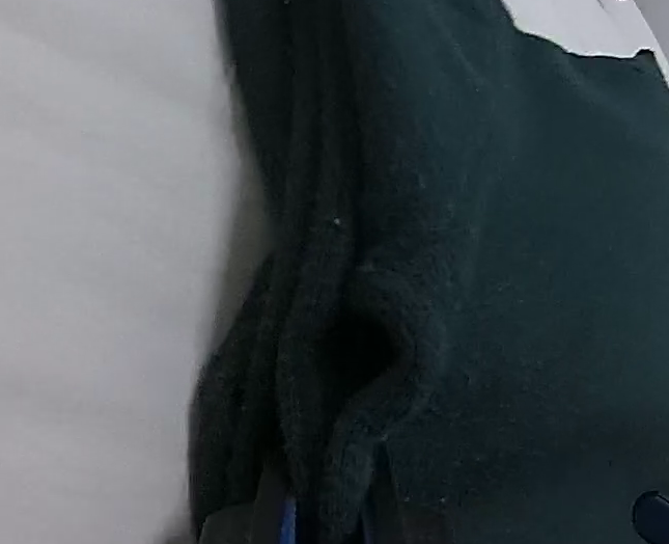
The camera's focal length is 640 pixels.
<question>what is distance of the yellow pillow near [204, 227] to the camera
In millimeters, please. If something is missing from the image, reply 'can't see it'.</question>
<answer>can't see it</answer>
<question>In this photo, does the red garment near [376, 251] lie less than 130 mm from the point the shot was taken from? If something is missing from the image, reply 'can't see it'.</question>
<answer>can't see it</answer>
